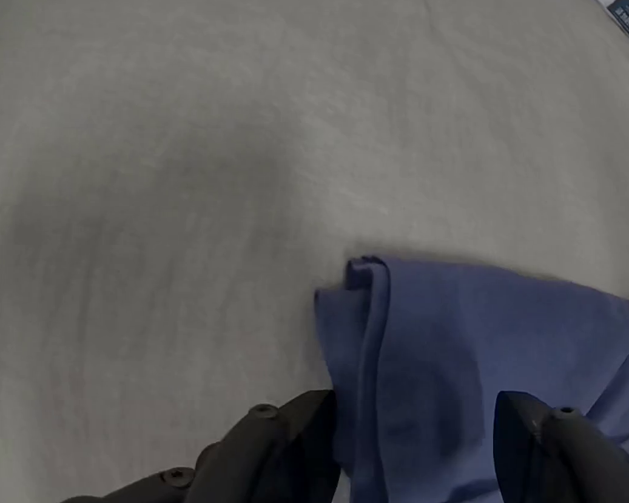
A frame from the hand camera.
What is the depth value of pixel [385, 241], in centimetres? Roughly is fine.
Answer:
14
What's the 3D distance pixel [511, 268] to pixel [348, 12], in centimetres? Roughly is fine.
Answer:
18
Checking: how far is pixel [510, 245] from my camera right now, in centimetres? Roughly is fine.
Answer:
16
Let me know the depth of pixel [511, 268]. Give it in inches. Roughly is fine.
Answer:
6
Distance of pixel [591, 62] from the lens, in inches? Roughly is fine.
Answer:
12
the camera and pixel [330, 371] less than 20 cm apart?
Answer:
Yes
